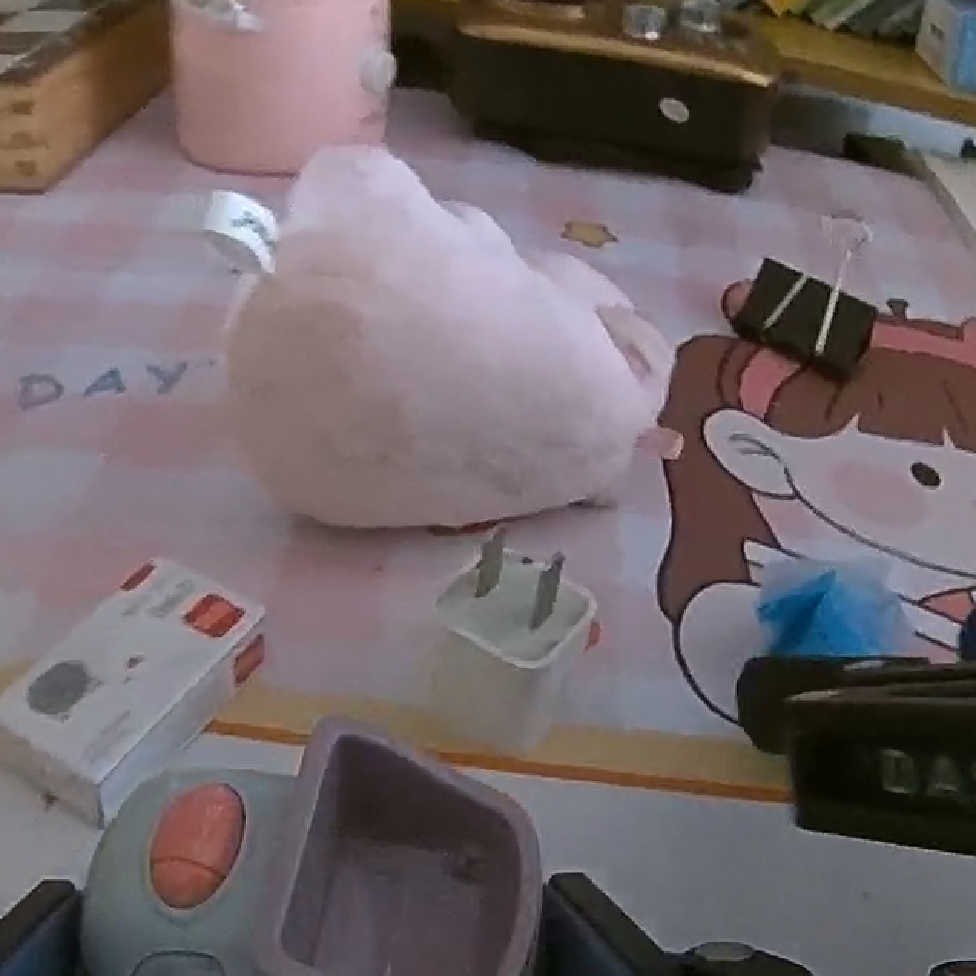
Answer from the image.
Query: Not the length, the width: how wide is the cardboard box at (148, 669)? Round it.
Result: 0.03 m.
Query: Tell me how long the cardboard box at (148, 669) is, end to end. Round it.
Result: 0.06 m.
